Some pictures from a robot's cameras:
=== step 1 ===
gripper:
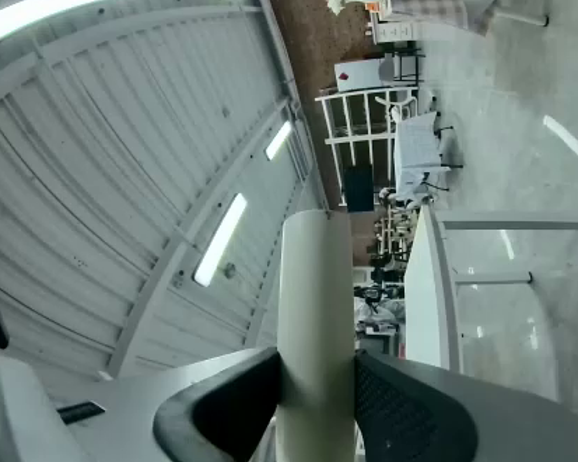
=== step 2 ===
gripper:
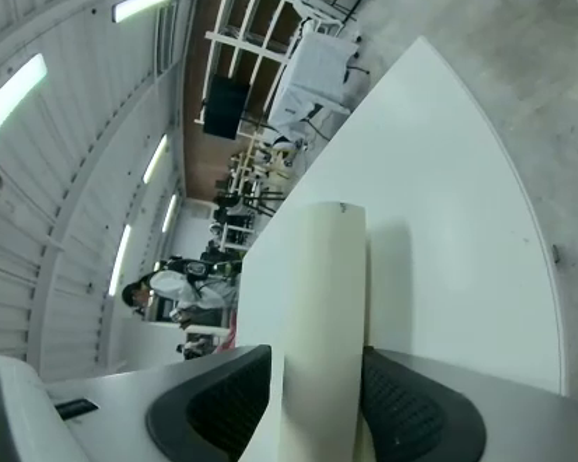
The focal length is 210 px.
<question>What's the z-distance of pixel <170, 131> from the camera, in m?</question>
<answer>About 4.72 m.</answer>
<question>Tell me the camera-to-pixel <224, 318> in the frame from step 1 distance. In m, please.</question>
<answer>About 2.70 m.</answer>
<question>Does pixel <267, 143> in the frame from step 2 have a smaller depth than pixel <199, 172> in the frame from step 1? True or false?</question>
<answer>False.</answer>
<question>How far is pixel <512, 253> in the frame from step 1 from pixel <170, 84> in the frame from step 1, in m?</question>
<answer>About 3.38 m.</answer>
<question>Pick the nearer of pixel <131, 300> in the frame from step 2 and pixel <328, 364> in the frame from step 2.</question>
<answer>Pixel <328, 364> in the frame from step 2.</answer>
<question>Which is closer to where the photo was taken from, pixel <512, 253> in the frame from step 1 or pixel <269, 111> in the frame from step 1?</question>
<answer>Pixel <512, 253> in the frame from step 1.</answer>
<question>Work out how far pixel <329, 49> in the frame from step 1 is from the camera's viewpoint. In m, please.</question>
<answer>About 3.27 m.</answer>
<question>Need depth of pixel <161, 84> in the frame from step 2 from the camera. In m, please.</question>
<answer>About 3.39 m.</answer>
